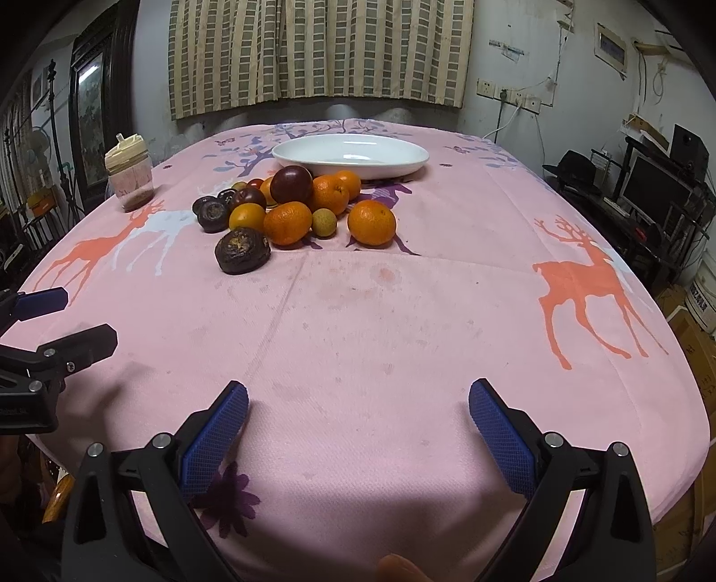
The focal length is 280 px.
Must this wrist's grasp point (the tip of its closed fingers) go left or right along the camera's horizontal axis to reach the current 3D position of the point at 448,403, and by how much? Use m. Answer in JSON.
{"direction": "right", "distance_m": 0.044}

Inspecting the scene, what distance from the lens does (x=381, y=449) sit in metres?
0.112

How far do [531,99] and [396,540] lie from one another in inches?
61.40

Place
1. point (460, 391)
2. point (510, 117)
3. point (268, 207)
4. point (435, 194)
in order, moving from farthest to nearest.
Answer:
point (510, 117), point (435, 194), point (268, 207), point (460, 391)

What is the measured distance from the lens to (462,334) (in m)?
0.164

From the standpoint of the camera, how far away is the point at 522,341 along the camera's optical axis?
0.525 feet

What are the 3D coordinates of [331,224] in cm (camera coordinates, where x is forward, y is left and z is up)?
(24.2, 2.5, 7.3)

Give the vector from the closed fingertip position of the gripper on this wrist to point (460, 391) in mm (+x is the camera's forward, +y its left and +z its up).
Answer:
(6, -53, -9)

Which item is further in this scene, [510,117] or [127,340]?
[510,117]

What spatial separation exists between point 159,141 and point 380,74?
128.9 centimetres

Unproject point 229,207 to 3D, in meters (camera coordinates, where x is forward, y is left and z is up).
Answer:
(0.252, 0.136, 0.102)

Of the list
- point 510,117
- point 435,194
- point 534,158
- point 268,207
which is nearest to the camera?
point 268,207

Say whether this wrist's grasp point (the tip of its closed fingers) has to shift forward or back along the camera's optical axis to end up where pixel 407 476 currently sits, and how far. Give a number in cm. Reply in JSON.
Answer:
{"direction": "back", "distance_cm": 2.7}

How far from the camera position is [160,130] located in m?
1.039

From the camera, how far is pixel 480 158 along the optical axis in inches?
19.80

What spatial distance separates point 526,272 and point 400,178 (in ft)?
0.775

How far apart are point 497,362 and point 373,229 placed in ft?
0.464

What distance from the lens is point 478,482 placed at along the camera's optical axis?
9.7cm

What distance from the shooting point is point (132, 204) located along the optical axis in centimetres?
32.1

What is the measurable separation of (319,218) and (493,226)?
0.193 meters

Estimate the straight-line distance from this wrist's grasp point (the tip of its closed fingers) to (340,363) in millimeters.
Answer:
21

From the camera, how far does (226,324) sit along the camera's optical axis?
0.164 m

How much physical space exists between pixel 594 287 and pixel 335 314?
258 millimetres

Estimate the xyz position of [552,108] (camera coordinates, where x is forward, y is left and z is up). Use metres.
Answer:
(0.843, -0.956, 0.974)

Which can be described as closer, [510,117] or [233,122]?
[510,117]

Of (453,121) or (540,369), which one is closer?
(540,369)

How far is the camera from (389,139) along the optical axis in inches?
18.63
